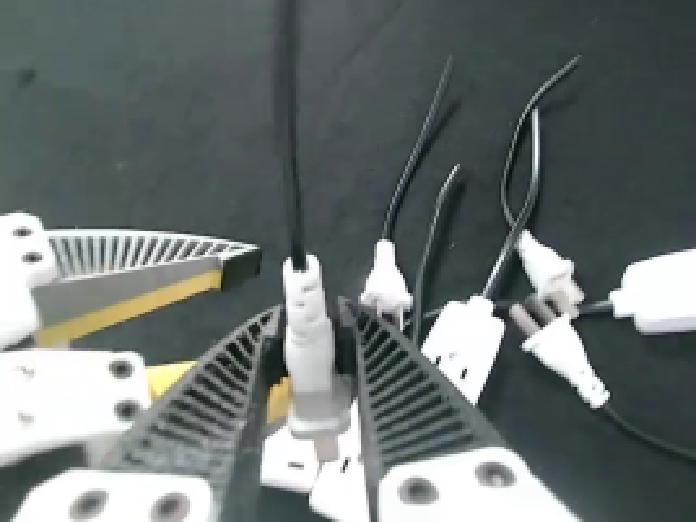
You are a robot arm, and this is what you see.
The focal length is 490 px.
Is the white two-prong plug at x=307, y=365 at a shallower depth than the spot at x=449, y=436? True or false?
False
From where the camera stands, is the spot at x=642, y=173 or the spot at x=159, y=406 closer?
The spot at x=159, y=406
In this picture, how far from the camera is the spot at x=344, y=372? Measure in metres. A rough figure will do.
0.12 meters
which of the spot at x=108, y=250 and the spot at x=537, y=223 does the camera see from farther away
The spot at x=537, y=223
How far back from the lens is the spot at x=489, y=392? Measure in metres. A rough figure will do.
0.22 meters
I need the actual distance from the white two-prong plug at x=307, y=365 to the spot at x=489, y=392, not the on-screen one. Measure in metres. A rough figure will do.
0.13 meters
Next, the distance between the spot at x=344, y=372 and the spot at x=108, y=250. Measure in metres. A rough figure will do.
0.08 meters
